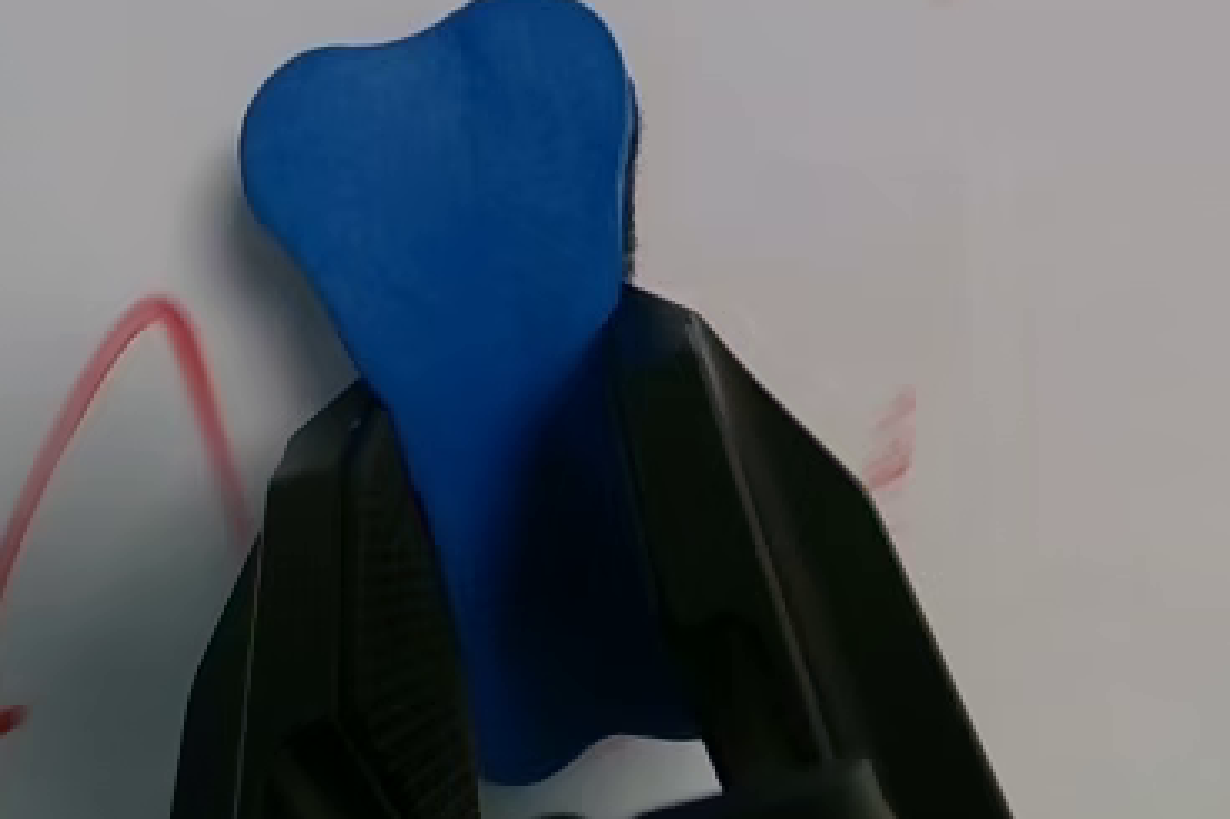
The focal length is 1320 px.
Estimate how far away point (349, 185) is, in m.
0.124
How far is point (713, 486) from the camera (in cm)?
9.3
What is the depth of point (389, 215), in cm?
12.4
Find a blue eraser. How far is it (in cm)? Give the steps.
Pixel: (439, 175)
Opposite edges: (406, 39), (628, 729)
Apparent size = √((628 − 406)² + (729 − 39)²) = 725 px
Real size ≈ 7.1 cm
Distance = focal length × real size ÷ apparent size = 1320 × 7.1 ÷ 725 = 12.9 cm
